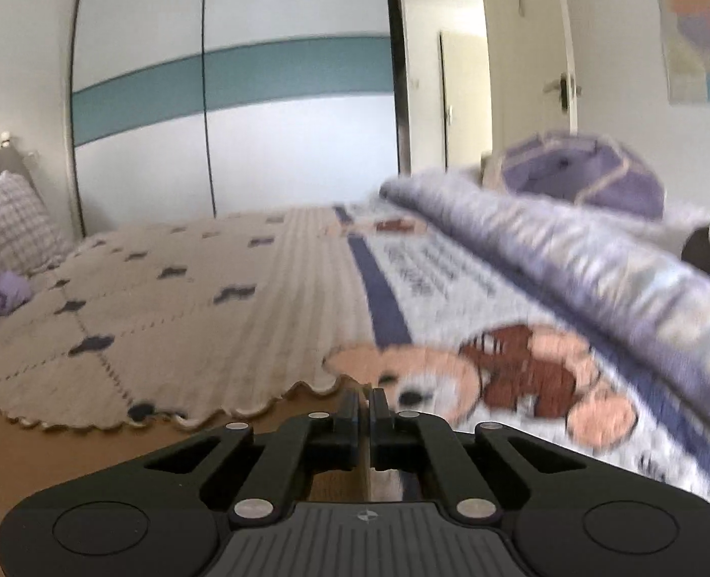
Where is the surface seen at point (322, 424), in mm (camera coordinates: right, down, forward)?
(-9, 35, 94)

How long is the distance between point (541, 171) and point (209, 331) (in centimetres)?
62.4

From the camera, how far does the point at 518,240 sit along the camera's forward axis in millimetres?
472

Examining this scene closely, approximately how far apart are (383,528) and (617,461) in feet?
0.651

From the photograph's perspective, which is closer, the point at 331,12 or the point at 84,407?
the point at 84,407

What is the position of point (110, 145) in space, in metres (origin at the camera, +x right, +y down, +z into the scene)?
(-1.217, -0.730, 1.497)

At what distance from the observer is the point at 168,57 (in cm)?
139.1

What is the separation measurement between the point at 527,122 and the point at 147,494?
2284mm

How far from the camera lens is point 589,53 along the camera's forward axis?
1276 millimetres

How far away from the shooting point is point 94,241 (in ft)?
3.565

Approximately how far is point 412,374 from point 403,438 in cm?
19.3

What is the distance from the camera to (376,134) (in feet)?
5.329

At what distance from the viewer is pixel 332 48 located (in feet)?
4.809

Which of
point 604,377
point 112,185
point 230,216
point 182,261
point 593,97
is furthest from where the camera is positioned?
point 112,185

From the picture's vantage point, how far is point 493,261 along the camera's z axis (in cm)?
53.7

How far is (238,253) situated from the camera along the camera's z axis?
70.9 centimetres

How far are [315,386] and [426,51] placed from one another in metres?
3.669

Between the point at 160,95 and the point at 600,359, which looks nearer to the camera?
the point at 600,359

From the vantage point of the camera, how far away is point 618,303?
0.284 m

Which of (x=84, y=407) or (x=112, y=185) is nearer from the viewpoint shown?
(x=84, y=407)

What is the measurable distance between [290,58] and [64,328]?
4.969 ft

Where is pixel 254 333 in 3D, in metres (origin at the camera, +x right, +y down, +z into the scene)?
(-0.103, 0.045, 0.374)

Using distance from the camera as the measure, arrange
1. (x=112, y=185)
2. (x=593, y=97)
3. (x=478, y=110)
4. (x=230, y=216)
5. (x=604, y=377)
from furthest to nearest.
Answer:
(x=478, y=110), (x=112, y=185), (x=593, y=97), (x=230, y=216), (x=604, y=377)
